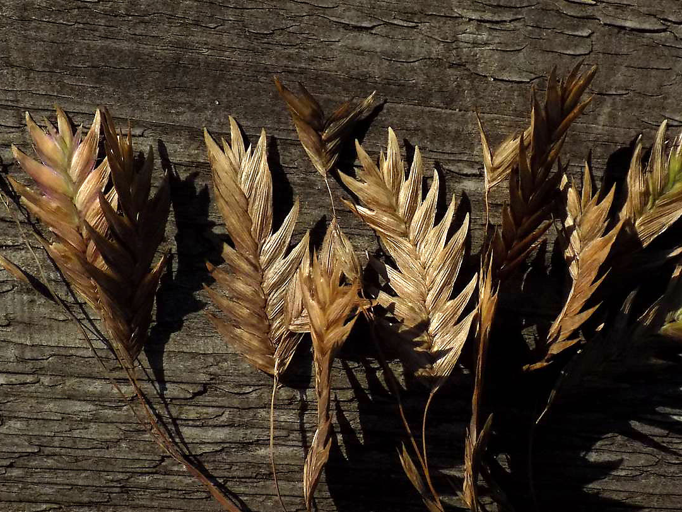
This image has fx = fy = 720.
How long would the flat oat-shaped spikelet near (x=327, y=335) be if I held it up to a ruler (inches)? Leave out the unit. 1.2
Guess how far the dried grass seed head near (x=415, y=262) is from the lens. Report lengths in inches. Leave out the unit. 3.3
what length is the dried grass seed head near (x=415, y=262)
Report lengths in inches. Leave out the unit. 1.1
